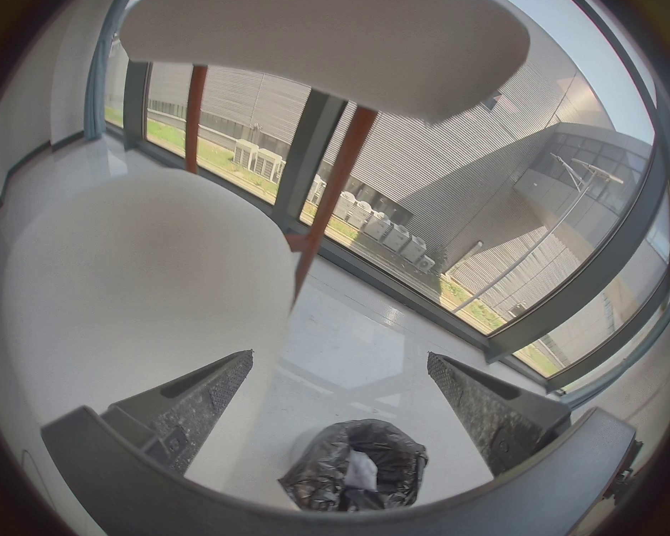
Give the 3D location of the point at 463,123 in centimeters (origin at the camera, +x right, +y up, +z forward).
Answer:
(46.9, 52.2, 47.8)

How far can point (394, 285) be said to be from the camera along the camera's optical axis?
89.3 centimetres

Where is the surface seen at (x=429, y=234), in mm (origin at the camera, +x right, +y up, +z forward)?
(428, 151, 782)

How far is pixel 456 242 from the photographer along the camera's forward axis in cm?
76.1

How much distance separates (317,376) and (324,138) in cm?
82.2

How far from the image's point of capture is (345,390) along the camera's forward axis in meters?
0.539

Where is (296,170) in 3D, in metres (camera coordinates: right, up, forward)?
(-0.136, 0.342, 0.601)

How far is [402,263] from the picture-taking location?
905 mm

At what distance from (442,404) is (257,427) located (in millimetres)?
733

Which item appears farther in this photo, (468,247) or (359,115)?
(468,247)

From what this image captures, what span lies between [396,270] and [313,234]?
712 mm

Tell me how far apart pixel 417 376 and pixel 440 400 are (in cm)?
17.1

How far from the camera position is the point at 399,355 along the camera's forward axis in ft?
2.324

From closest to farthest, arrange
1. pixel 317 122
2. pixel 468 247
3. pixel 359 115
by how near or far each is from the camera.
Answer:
pixel 359 115
pixel 317 122
pixel 468 247

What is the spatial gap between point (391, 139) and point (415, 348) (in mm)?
881

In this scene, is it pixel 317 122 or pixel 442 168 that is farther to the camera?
pixel 442 168

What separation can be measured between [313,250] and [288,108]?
65.8 cm

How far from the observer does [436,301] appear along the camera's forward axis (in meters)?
0.932

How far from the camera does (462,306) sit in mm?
944

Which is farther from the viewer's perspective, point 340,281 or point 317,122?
point 340,281

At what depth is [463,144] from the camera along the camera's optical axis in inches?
20.68

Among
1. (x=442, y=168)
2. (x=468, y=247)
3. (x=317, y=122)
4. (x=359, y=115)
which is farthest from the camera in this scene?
(x=468, y=247)

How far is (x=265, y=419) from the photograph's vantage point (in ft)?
1.308
